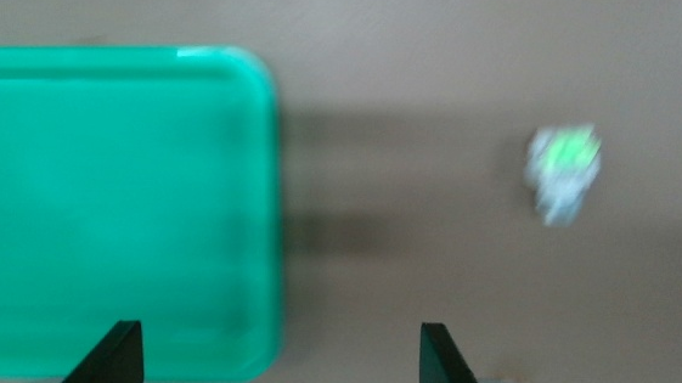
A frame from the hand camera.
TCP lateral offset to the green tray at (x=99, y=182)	0.164 m left
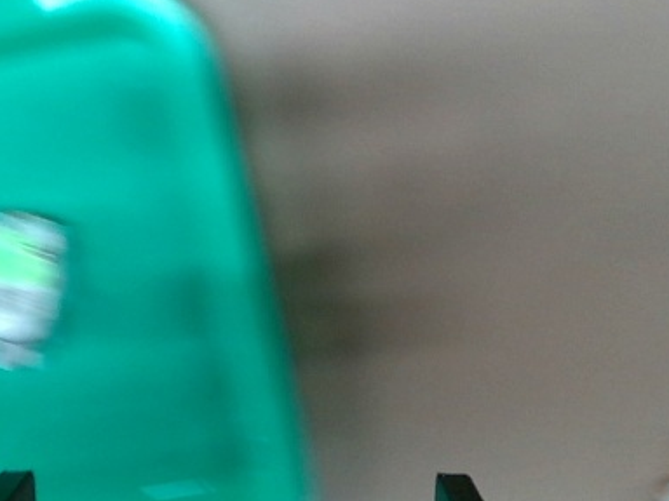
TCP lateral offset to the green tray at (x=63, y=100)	0.078 m left
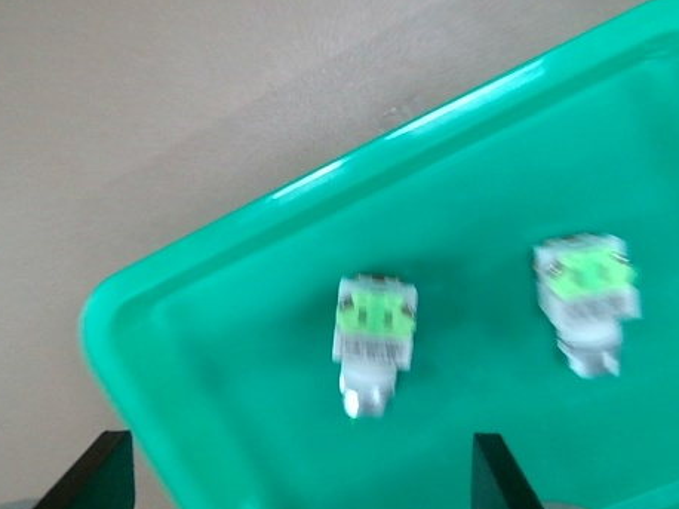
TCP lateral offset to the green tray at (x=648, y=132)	0.154 m right
